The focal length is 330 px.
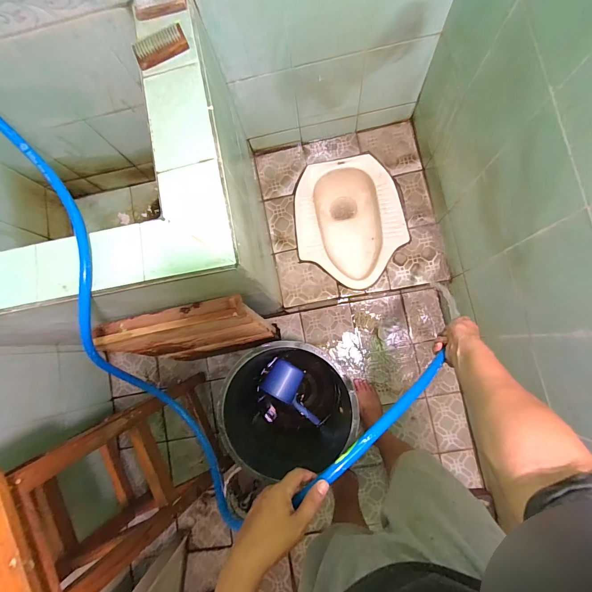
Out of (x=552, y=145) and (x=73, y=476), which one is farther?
(x=73, y=476)

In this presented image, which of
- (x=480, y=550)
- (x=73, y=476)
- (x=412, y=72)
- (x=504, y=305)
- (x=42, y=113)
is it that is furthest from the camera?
(x=73, y=476)

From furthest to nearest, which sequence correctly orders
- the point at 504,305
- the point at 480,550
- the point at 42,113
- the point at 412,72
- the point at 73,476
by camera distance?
the point at 73,476, the point at 412,72, the point at 42,113, the point at 504,305, the point at 480,550

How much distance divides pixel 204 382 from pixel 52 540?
60.7cm

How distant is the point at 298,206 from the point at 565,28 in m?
0.818

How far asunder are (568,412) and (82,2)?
1314mm

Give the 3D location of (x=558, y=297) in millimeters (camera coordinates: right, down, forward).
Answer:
(512, 2, 639)

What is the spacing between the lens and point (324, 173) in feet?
4.015

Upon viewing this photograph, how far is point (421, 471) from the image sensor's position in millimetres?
699

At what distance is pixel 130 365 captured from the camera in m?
1.378

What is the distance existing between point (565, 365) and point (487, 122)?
572 millimetres

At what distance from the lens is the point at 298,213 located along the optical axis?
47.96 inches

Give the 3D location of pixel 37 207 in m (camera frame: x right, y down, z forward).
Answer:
(-0.945, -0.325, 1.199)

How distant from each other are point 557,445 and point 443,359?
0.840 feet

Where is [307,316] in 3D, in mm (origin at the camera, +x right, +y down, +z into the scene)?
(48, 84, 1322)

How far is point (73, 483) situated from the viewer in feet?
3.837

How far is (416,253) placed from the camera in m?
1.161

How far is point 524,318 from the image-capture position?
2.499ft

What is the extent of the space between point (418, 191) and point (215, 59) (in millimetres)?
781

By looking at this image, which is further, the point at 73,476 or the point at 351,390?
the point at 73,476

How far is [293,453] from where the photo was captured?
1259 mm

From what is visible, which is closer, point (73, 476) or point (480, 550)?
point (480, 550)

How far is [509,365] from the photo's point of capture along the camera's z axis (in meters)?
0.871
